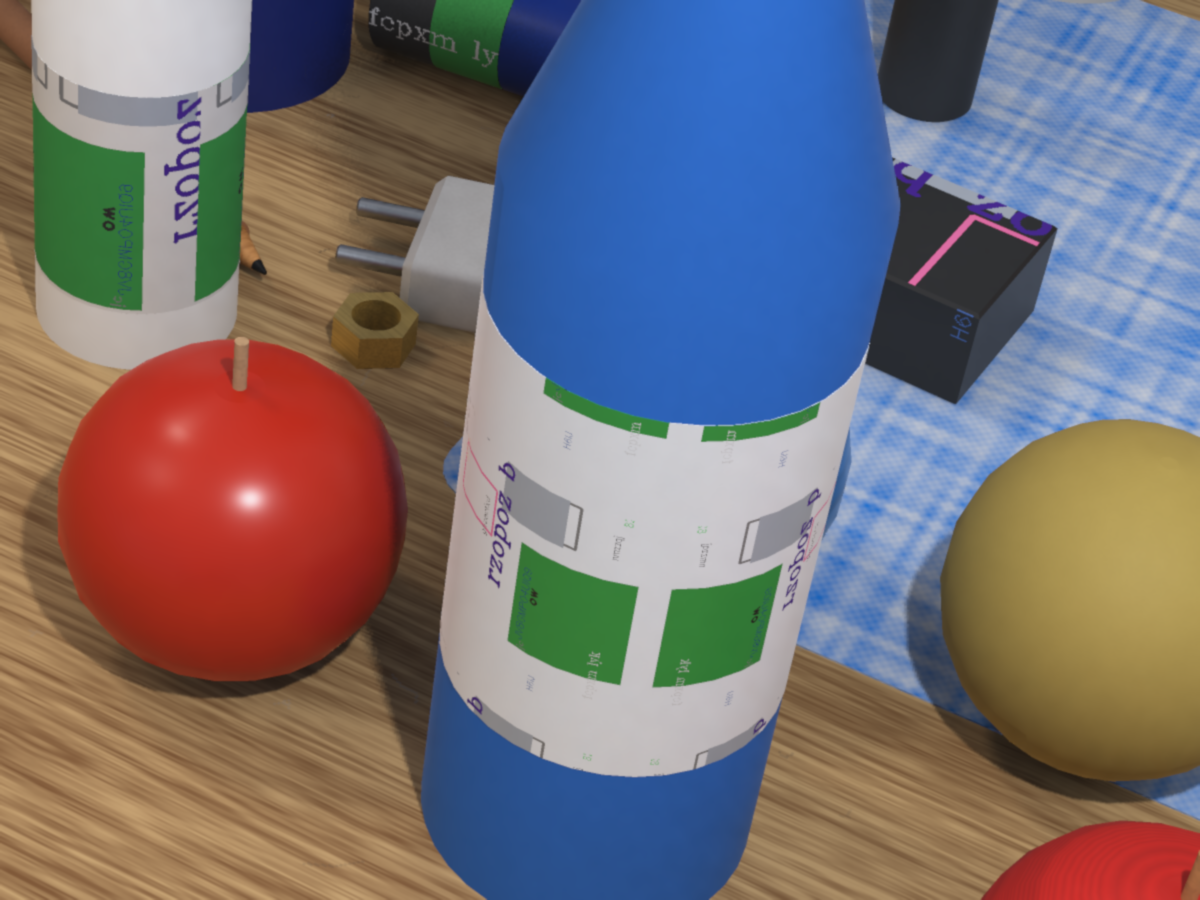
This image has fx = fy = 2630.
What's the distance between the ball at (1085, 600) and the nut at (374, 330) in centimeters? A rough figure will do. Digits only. 18
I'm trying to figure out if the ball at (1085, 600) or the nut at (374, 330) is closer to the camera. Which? ball
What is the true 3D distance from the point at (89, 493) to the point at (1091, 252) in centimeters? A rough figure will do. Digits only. 28
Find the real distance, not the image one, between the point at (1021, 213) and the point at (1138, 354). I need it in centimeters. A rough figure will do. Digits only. 4
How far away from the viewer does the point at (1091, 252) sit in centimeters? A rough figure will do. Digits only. 63
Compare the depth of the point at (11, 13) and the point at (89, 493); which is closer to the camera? point at (89, 493)
